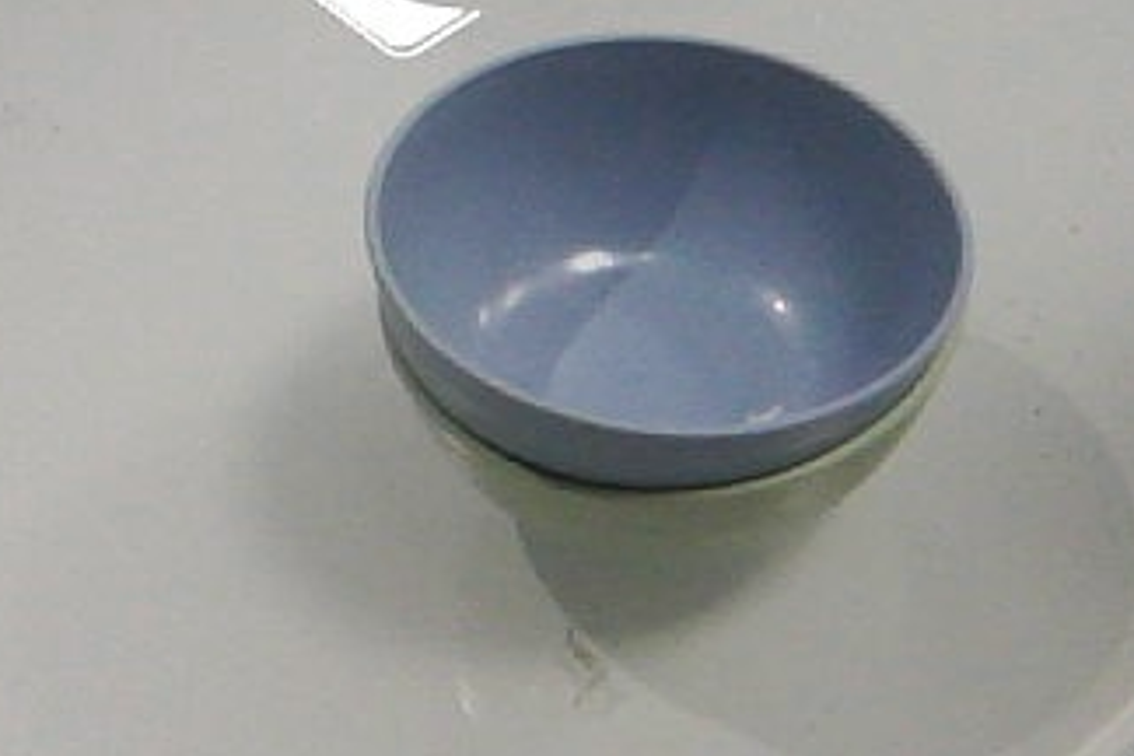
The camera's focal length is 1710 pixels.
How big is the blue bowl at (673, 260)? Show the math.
Physical span: about 13.1 cm
Edges: (376, 264), (967, 264)
Span in the image = 967 - 376 = 591 px
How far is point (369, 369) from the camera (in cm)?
46.4
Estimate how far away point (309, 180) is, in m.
0.508
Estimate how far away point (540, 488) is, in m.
0.366
